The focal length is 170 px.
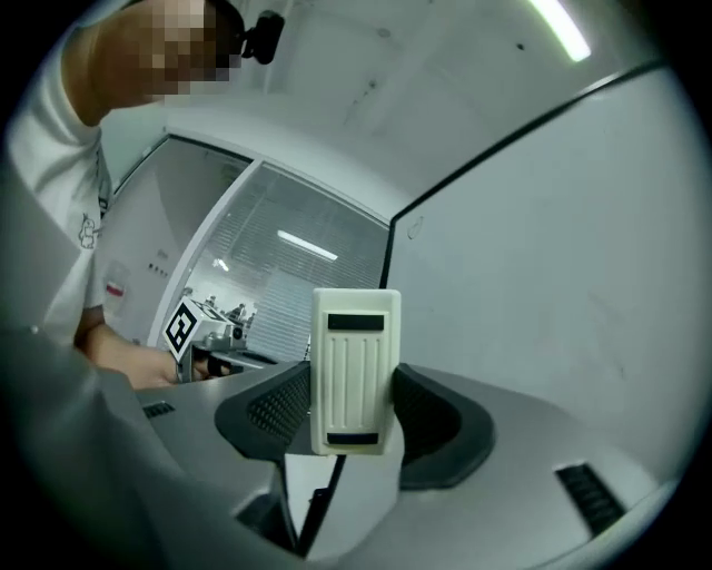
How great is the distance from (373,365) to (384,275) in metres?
0.239

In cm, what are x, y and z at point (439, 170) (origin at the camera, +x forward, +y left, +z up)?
(187.9, -111.9, 149.7)

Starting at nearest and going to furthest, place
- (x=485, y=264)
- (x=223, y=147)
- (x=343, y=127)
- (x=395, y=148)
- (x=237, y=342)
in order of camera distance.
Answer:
(x=485, y=264), (x=237, y=342), (x=223, y=147), (x=343, y=127), (x=395, y=148)

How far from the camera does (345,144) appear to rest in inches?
53.96

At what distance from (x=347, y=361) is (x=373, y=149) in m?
2.084

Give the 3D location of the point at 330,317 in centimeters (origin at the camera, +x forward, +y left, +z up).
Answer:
(9.5, 1.5, -2.0)

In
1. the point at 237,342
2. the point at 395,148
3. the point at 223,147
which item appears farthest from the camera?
the point at 395,148

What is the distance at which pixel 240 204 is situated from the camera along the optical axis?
833 millimetres

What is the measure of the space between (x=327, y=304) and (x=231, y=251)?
3.122ft

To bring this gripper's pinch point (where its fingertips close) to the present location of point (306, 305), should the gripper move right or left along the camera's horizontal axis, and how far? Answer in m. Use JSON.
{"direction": "left", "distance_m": 0.267}

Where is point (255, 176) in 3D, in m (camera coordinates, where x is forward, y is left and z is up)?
(0.904, 0.665, 0.699)

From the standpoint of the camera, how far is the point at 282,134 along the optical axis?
107.2 centimetres

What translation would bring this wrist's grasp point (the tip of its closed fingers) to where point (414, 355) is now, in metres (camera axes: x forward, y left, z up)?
(0.082, -0.077, -0.035)

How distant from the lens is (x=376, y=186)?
1.392 meters

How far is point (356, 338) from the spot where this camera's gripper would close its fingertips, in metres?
0.026

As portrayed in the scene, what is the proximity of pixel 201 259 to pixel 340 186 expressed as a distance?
1.059 metres

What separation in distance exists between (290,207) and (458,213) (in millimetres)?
1034

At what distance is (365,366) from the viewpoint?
0.302 feet

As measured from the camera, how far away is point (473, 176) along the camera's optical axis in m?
0.200

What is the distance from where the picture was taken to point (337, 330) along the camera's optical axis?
93mm

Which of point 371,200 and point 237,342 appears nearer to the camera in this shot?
point 237,342

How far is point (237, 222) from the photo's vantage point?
809 millimetres

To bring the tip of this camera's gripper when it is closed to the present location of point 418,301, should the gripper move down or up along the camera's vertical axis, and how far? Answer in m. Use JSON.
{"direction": "up", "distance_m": 0.028}

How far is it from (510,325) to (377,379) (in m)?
0.124

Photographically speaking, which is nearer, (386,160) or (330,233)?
(330,233)

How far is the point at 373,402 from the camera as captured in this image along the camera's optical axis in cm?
8.9

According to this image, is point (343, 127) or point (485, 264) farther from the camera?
point (343, 127)
